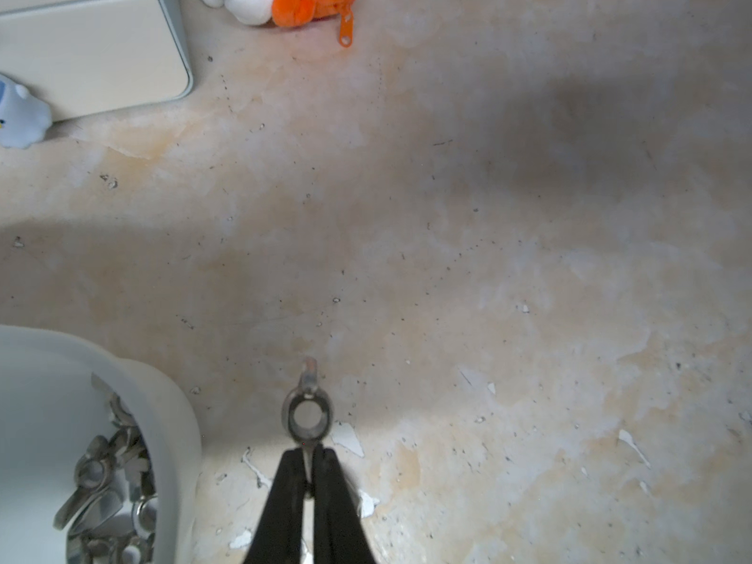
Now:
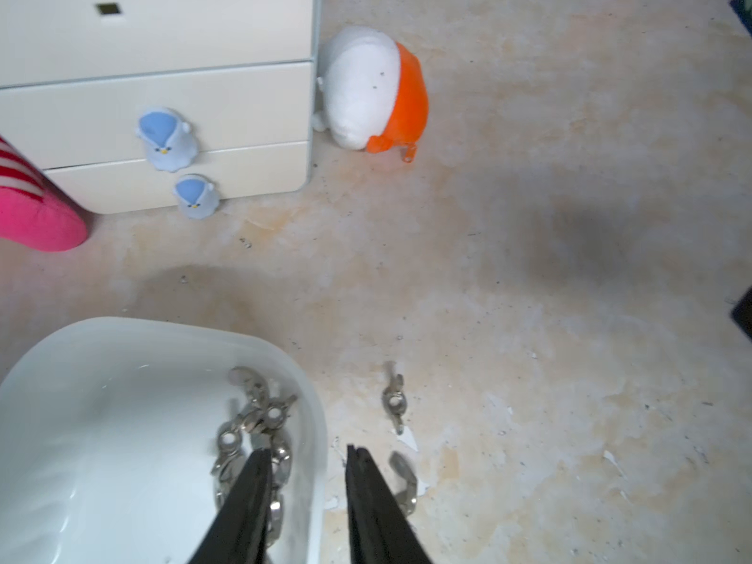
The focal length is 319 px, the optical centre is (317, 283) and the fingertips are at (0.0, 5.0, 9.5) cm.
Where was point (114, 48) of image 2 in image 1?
out of view
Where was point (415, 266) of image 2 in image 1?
[357, 196]
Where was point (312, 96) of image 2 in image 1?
out of view
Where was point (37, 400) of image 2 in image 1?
out of view
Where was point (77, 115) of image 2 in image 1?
out of view
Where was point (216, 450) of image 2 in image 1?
[75, 487]
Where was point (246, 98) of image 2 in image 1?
out of view
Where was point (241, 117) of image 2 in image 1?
out of view
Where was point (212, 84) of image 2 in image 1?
out of view
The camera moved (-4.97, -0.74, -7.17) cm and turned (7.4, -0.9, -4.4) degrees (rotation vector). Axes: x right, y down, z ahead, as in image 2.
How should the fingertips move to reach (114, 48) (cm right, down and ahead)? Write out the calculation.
Match in image 1: out of view, so can't triangulate
Depth ≈ 14.3 cm
Right of the camera ≈ -9.1 cm
Down from the camera ≈ -9.9 cm
Offset = (right, down, depth) - fingertips = (-9.1, -9.9, 14.3) - (0.0, 5.0, 9.5) = (-9.1, -14.9, 4.8) cm
Would the fingertips close on that exact spot? no
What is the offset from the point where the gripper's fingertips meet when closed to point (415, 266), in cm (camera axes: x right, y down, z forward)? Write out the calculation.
Match in image 1: (357, 196)
Lens distortion: small
Corrected for the turn = (357, 196) rotated by (-7.4, 0.9, 4.4) degrees = (366, 242)
Shift in x = 366 - 415 = -49 px
Pixels from centre = 366 - 317 = 49 px
Depth = (focal length × move right - pixels from centre × move ahead) / shift = (319 × (-4.97) - 49 × (-7.17)) / (-49) = (-1585.43 - (-351.33)) / (-49) = -1234.1 / (-49) = 25.2 cm
Right of the camera ≈ 7.8 cm
Down from the camera ≈ -1.2 cm
Offset = (right, down, depth) - fingertips = (7.8, -1.2, 25.2) - (0.0, 5.0, 9.5) = (7.8, -6.2, 15.7) cm
Would the fingertips close on that exact spot? no
